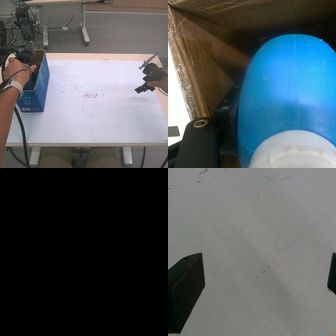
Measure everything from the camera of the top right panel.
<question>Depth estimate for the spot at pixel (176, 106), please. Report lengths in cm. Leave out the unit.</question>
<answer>30.0</answer>
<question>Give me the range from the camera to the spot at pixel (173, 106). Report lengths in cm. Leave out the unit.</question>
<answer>30.2</answer>
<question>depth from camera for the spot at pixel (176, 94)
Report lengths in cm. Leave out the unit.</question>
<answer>29.5</answer>
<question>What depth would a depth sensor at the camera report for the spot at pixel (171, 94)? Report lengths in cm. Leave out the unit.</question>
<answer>29.8</answer>
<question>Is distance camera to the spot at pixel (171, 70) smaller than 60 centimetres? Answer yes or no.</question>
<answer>Yes.</answer>
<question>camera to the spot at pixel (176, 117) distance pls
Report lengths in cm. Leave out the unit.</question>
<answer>30.5</answer>
